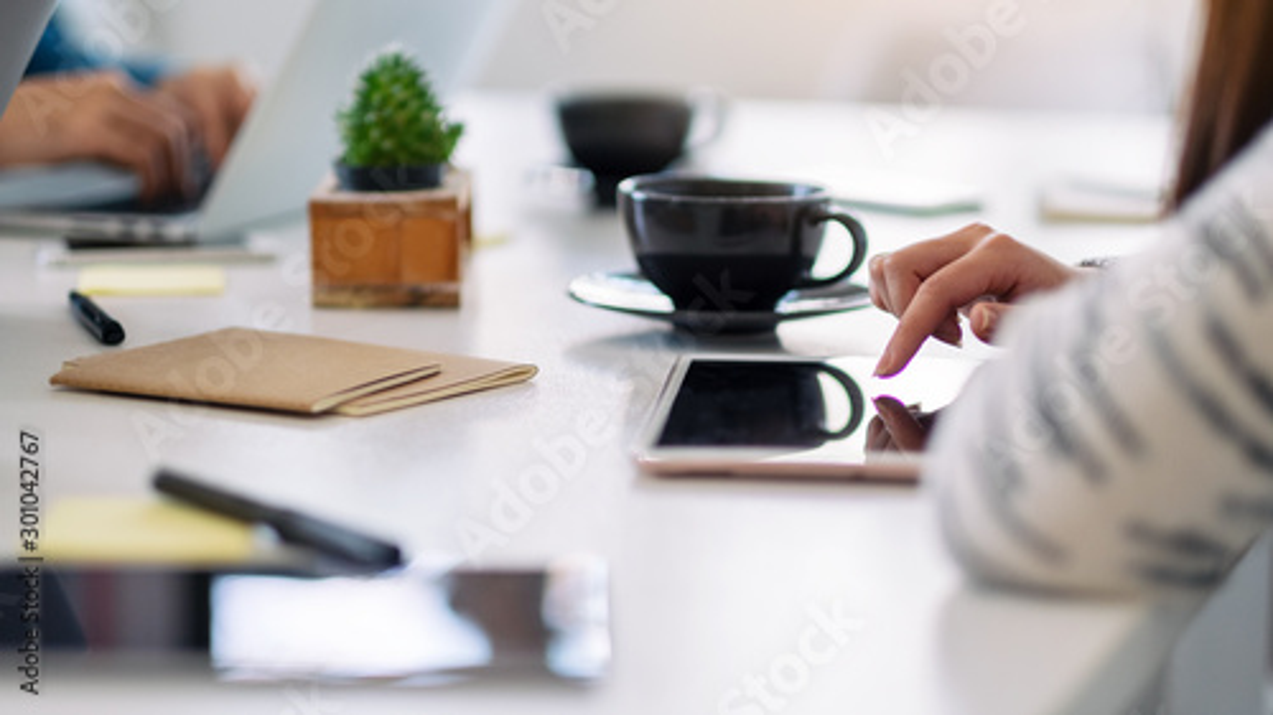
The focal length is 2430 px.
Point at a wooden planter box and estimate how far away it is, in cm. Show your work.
Pixel: (390, 245)
Opposite edges: (311, 260), (472, 230)
Size in the image = √((472 - 311)² + (260 - 230)²) = 164 px
Real size ≈ 8.7 cm
Distance from the camera = focal length × real size / size in the image = 2430 × 8.7 / 164 = 128.9 cm
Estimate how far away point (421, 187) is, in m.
1.33
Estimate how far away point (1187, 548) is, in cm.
84.5
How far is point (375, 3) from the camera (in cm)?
152.0
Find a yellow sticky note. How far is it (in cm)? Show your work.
Pixel: (141, 533)
Opposite edges: (44, 527), (253, 540)
Size in the image = √((253 - 44)² + (540 - 527)²) = 209 px
Real size ≈ 7.7 cm
Distance from the camera = focal length × real size / size in the image = 2430 × 7.7 / 209 = 89.5 cm
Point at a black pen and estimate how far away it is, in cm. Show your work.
Pixel: (283, 522)
Opposite edges: (156, 479), (400, 563)
Size in the image = √((400 - 156)² + (563 - 479)²) = 258 px
Real size ≈ 9.4 cm
Distance from the camera = focal length × real size / size in the image = 2430 × 9.4 / 258 = 88.5 cm
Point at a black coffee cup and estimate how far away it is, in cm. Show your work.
Pixel: (731, 237)
Opposite edges: (627, 230), (864, 250)
Size in the image = √((864 - 627)² + (250 - 230)²) = 238 px
Real size ≈ 12.0 cm
Distance from the camera = focal length × real size / size in the image = 2430 × 12.0 / 238 = 122.5 cm
